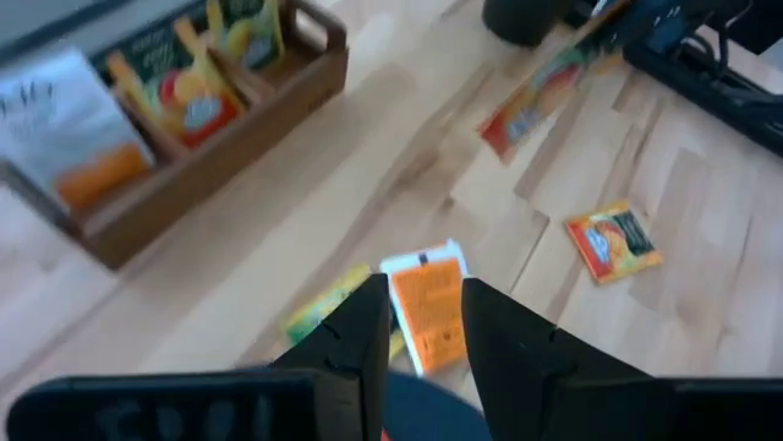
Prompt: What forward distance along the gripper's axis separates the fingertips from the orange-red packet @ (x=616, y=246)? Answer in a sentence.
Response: In the gripper's forward direction, the gap from the tips to the orange-red packet @ (x=616, y=246) measures 9.1 in.

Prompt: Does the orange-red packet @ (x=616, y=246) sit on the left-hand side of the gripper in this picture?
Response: No.

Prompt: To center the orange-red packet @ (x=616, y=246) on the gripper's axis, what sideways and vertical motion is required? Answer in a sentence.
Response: To line the gripper up with the orange-red packet @ (x=616, y=246) in its own frame, it should move 7.4 in to the right and 3.4 in down.

